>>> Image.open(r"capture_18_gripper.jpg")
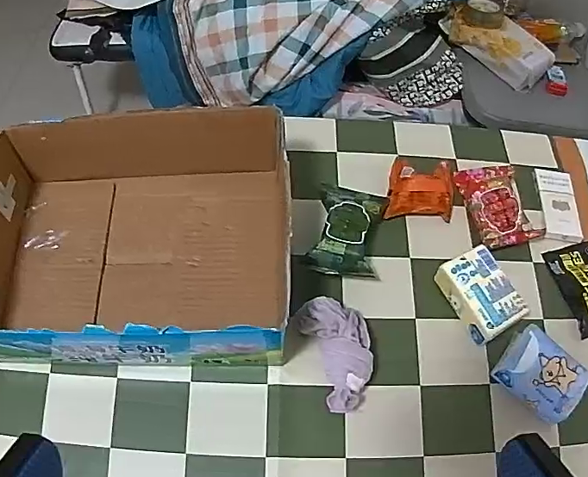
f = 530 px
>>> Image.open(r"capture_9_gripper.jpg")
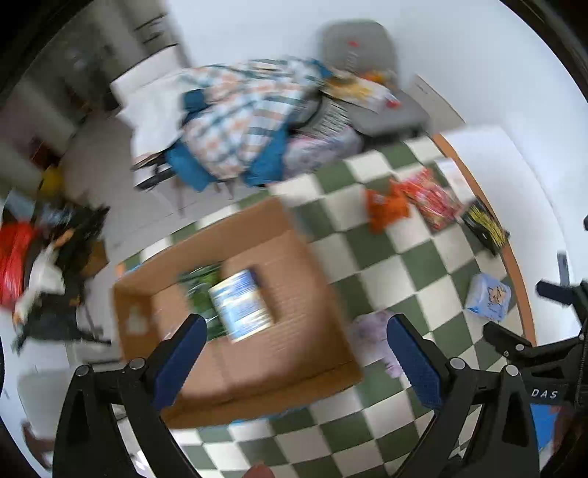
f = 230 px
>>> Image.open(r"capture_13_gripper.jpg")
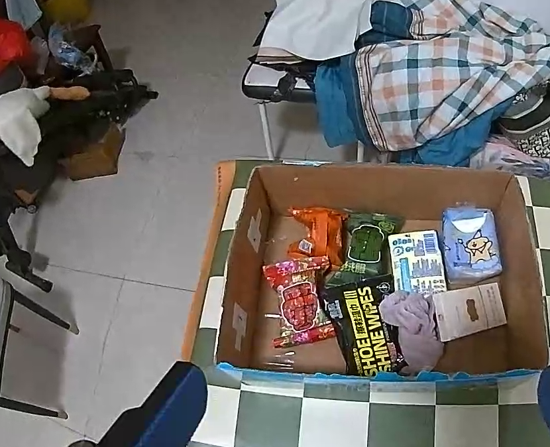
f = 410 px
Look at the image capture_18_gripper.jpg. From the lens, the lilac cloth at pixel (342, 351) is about 19.7 inches away.
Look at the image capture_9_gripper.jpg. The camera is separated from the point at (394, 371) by 11.7 inches.
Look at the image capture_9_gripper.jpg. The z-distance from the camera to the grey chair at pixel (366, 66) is 30.8 inches.
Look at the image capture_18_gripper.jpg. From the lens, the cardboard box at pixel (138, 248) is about 23.2 inches away.
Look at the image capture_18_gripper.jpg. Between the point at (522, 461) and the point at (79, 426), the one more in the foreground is the point at (522, 461).
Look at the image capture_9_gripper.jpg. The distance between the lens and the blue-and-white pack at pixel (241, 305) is 12.2 inches.
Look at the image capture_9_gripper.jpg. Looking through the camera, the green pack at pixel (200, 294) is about 12.8 inches away.
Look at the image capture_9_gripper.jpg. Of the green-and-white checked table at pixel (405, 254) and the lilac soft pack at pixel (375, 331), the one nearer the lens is the lilac soft pack.
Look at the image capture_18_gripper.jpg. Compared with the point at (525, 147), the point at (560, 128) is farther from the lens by 17.2 inches.
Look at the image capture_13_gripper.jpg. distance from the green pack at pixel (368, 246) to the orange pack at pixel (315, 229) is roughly 2.7 inches
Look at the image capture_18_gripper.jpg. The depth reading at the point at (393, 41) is 44.2 inches.
